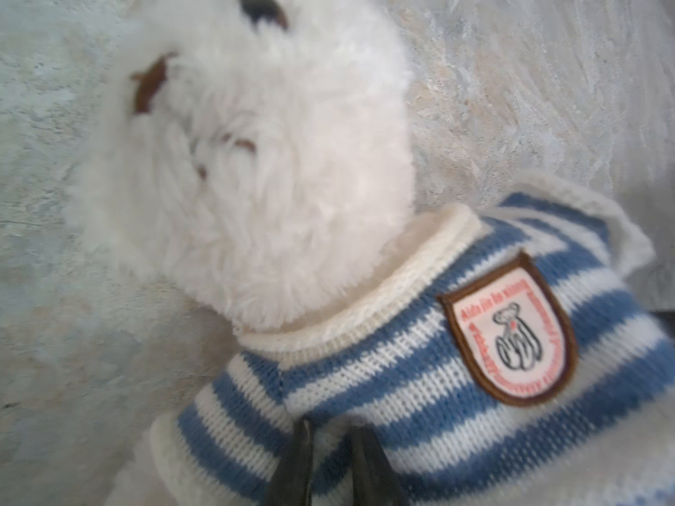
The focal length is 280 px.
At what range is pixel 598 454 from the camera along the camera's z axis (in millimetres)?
71

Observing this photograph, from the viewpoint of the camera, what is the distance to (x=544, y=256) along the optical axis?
3.47 inches

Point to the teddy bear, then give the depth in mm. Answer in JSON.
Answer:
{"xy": [268, 175], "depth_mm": 74}

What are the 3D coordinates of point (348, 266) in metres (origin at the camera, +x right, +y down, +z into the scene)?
(0.003, 0.004, 0.081)

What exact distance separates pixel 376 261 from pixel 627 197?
1.163 ft

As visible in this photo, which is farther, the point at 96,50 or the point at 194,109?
the point at 96,50

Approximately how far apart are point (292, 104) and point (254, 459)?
98 mm

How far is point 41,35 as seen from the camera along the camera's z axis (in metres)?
0.141

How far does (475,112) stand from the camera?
0.241 m

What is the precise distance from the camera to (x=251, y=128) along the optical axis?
7.3 centimetres

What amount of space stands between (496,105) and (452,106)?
50mm

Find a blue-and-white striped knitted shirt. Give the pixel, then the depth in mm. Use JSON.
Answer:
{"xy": [422, 380], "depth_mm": 78}

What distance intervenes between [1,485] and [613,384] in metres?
0.212

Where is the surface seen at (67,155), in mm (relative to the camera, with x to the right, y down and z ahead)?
(-127, -43, 133)

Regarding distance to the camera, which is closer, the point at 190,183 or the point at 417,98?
the point at 190,183

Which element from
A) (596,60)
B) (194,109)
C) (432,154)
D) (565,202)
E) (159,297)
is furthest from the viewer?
(596,60)

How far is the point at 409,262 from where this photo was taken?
3.27 inches

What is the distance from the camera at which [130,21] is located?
15.7 cm

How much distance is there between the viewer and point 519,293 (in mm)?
83

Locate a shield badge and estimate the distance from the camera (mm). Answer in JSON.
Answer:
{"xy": [510, 328], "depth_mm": 81}
